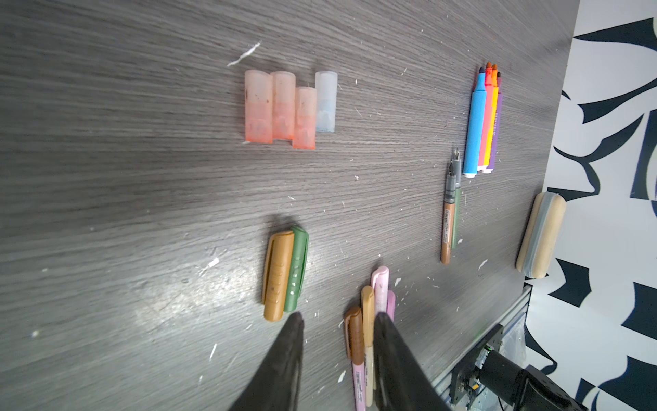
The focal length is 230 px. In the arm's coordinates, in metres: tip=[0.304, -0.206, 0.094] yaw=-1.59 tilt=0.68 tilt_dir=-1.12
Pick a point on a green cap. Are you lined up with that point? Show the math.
Green cap: at (299, 251)
Going straight down, the gripper lands at: (269, 262)
Error right in the picture ≈ 0.021 m
Error up in the picture ≈ 0.002 m
Picture right, in the arm's axes = (cos(yaw), sin(yaw)) = (cos(-1.59), sin(-1.59)) = (-0.019, -1.000)
Picture up, in the arm's axes = (-sin(yaw), cos(yaw)) = (1.000, -0.019)
Move = error right × picture right + error up × picture up = 0.021 × (-0.019, -1.000) + 0.002 × (1.000, -0.019) = (0.002, -0.021) m
New position = tip + move = (0.304, -0.206) + (0.002, -0.021) = (0.306, -0.227) m
Length of the move = √(0.002² + (-0.021)²) = 0.021 m
Lined up (within 0.02 m)? 0.021 ≥ 0.02, so no
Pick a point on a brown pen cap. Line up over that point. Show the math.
Brown pen cap: at (352, 317)
Going straight down, the gripper lands at: (269, 262)
Error right in the picture ≈ 0.075 m
Error up in the picture ≈ -0.073 m
Picture right, in the arm's axes = (cos(yaw), sin(yaw)) = (cos(-1.59), sin(-1.59)) = (-0.019, -1.000)
Picture up, in the arm's axes = (-sin(yaw), cos(yaw)) = (1.000, -0.019)
Move = error right × picture right + error up × picture up = 0.075 × (-0.019, -1.000) + (-0.073) × (1.000, -0.019) = (-0.074, -0.074) m
New position = tip + move = (0.304, -0.206) + (-0.074, -0.074) = (0.230, -0.280) m
Length of the move = √((-0.074)² + (-0.074)²) = 0.105 m
Lined up already (within 0.02 m)? 0.105 ≥ 0.02, so no
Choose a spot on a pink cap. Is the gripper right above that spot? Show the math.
Pink cap: at (258, 84)
Going straight down, the gripper lands at: (269, 262)
Error right in the picture ≈ -0.004 m
Error up in the picture ≈ 0.101 m
Picture right, in the arm's axes = (cos(yaw), sin(yaw)) = (cos(-1.59), sin(-1.59)) = (-0.019, -1.000)
Picture up, in the arm's axes = (-sin(yaw), cos(yaw)) = (1.000, -0.019)
Move = error right × picture right + error up × picture up = -0.004 × (-0.019, -1.000) + 0.101 × (1.000, -0.019) = (0.101, 0.002) m
New position = tip + move = (0.304, -0.206) + (0.101, 0.002) = (0.405, -0.204) m
Length of the move = √(0.101² + 0.002²) = 0.101 m
Lined up (within 0.02 m)? 0.101 ≥ 0.02, so no
